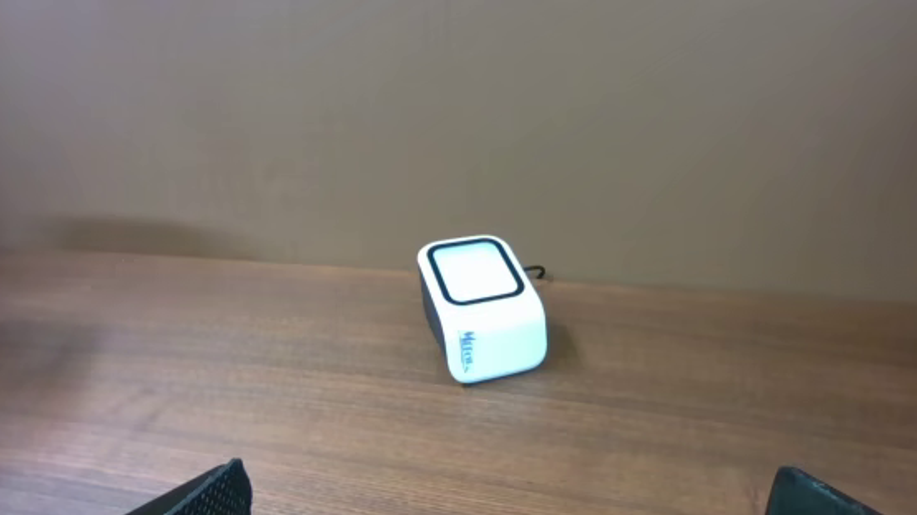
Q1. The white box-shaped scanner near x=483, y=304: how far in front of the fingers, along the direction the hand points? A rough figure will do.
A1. 33 cm

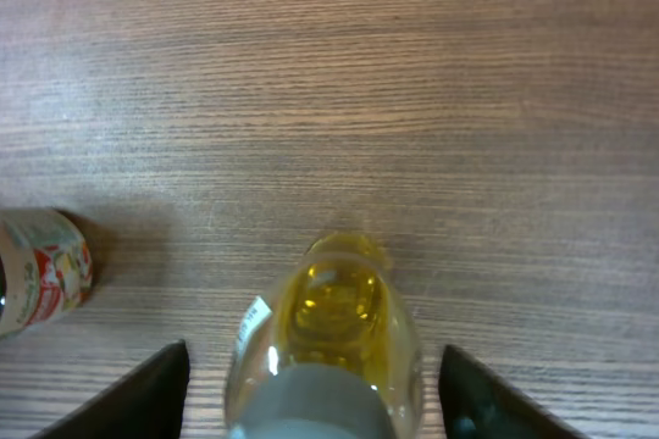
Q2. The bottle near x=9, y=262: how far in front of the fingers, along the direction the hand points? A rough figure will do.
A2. 7 cm

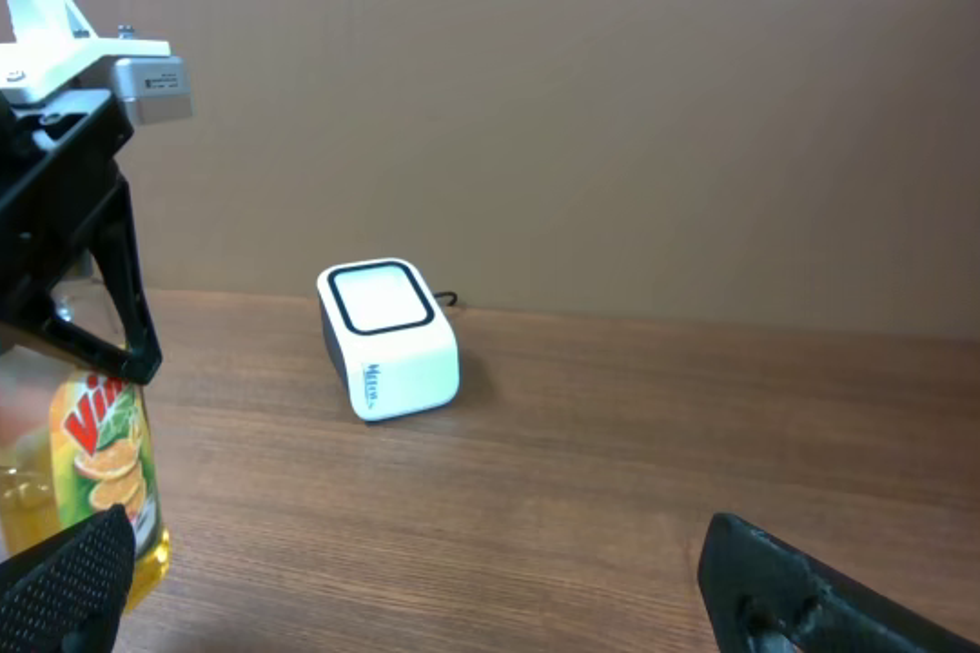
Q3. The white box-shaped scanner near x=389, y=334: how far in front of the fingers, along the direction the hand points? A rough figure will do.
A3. 33 cm

